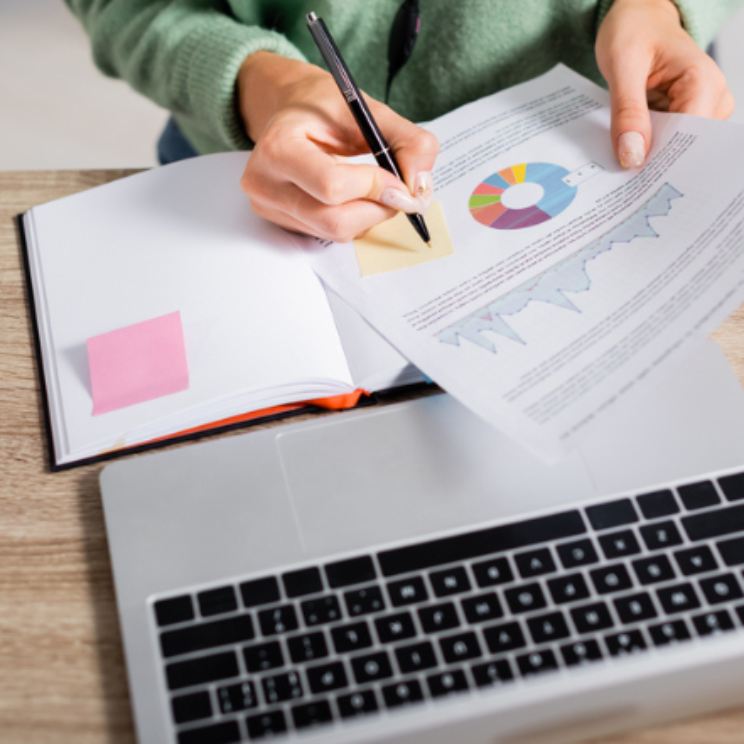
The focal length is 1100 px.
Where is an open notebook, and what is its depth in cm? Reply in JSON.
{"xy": [183, 314], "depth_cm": 53.5}
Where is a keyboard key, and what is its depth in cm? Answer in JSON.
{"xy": [481, 544], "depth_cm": 45.1}
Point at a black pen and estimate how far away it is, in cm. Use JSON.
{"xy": [360, 108], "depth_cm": 56.5}
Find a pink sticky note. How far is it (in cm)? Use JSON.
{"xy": [137, 363], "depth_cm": 52.0}
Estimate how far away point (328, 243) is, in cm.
57.1
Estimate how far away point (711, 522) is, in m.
0.454
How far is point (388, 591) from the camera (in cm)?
44.1
